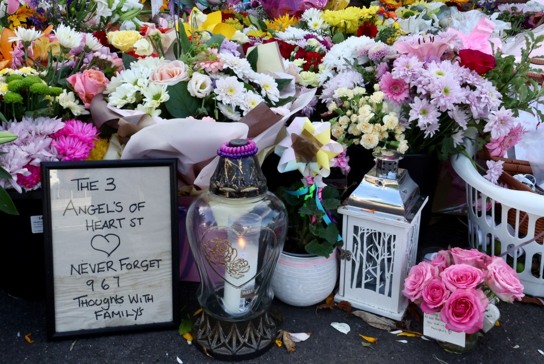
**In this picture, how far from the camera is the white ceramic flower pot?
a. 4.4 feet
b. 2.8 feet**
a.

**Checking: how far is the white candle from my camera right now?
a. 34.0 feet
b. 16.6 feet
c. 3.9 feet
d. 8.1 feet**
c.

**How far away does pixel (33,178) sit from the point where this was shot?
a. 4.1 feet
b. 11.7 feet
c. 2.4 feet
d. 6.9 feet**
a.

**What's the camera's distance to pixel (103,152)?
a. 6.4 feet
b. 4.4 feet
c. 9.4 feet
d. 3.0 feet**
b.

